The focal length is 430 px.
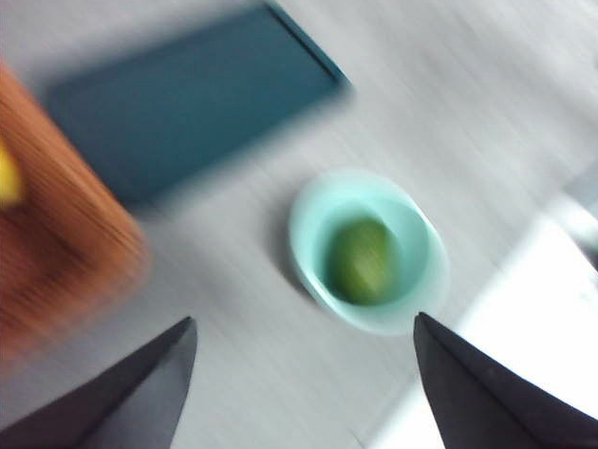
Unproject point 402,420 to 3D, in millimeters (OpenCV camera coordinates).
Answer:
(83, 157, 345)

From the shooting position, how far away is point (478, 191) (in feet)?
1.52

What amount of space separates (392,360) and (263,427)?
11.9 centimetres

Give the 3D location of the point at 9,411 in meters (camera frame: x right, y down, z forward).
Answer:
(-0.182, 0.117, 0.273)

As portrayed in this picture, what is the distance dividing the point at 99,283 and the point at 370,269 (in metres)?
0.19

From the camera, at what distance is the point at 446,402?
9.9 centimetres

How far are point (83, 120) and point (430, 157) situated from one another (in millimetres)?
337

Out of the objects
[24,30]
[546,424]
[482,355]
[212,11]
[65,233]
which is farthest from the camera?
[212,11]

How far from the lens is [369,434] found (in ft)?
1.09

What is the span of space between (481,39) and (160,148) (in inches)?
17.71

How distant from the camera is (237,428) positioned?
0.31 meters

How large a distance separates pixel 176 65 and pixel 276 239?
0.20 meters

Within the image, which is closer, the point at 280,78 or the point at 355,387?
the point at 355,387

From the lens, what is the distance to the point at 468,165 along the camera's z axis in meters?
0.47

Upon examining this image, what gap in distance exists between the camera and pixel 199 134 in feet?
1.28

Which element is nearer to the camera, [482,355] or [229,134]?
[482,355]

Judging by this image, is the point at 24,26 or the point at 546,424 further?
the point at 24,26

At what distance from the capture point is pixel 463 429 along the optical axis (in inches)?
3.62

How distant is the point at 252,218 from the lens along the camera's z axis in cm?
37.5

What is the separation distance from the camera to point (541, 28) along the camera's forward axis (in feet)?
2.04

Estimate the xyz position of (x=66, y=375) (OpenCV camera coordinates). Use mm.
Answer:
(-154, 100, 291)

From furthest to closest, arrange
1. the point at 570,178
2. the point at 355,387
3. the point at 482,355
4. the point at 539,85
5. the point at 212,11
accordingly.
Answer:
1. the point at 539,85
2. the point at 570,178
3. the point at 212,11
4. the point at 355,387
5. the point at 482,355

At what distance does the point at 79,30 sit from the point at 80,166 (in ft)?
0.63
